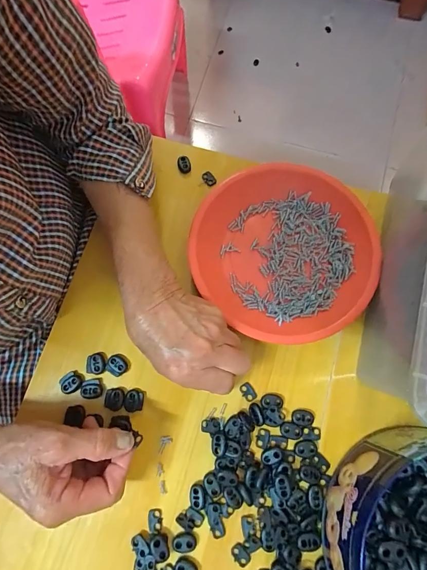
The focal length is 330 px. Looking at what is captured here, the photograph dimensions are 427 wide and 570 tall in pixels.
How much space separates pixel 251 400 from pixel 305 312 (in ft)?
0.348

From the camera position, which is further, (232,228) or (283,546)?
(232,228)

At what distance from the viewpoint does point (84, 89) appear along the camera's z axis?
27.1 cm

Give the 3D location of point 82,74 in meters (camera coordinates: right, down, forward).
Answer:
(-0.105, -0.169, 0.262)

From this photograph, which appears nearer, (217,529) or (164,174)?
(217,529)

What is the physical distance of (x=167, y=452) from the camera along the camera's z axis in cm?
31.9

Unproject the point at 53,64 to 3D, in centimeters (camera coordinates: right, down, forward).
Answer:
(-11.2, -15.4, 22.8)

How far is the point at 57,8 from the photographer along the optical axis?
218 mm

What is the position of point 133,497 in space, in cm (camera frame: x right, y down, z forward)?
(-7.8, 20.5, 31.2)

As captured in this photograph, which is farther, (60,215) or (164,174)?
(164,174)

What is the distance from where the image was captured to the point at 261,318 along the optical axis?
0.340 m

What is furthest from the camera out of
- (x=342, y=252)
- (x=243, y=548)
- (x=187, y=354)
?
(x=342, y=252)

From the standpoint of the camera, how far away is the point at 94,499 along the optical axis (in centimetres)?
24.8

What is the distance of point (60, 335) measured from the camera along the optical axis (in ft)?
1.138

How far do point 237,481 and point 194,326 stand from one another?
0.154m

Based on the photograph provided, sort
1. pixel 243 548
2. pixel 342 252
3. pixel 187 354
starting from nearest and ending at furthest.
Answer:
pixel 187 354 → pixel 243 548 → pixel 342 252

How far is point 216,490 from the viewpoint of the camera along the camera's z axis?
0.309 meters

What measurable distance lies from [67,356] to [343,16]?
1.260 metres

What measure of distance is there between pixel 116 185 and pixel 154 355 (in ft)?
0.544

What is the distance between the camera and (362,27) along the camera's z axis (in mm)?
1035

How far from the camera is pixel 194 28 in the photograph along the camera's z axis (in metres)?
1.023

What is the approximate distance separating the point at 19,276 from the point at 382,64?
4.129 feet

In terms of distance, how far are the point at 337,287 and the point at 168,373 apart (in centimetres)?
20.1
